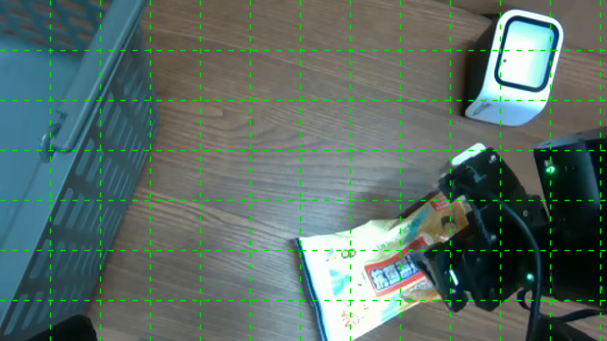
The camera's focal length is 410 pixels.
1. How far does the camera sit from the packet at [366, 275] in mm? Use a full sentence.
The camera depth at the packet at [366, 275] is 463mm.
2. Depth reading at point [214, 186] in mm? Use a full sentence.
Looking through the camera, point [214, 186] is about 502mm away.
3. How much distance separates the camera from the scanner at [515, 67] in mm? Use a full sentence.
The scanner at [515, 67] is at a depth of 514mm.
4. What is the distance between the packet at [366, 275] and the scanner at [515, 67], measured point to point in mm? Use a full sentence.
Measured in 3D, the distance from the packet at [366, 275] to the scanner at [515, 67] is 317mm.
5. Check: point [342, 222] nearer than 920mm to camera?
yes
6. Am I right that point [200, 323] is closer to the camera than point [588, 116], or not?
yes
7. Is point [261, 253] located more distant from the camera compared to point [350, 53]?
no
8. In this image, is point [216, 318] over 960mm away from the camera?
no
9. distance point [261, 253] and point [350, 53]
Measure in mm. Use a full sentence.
Point [261, 253] and point [350, 53] sit about 294mm from each other.
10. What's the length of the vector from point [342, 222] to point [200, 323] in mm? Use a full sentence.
The distance separating point [342, 222] and point [200, 323] is roughly 207mm.
